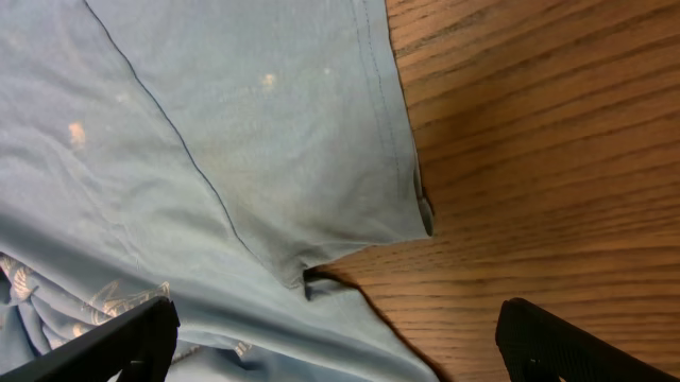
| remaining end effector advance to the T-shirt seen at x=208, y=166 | 4.8 inches |
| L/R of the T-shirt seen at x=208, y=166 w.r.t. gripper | left |
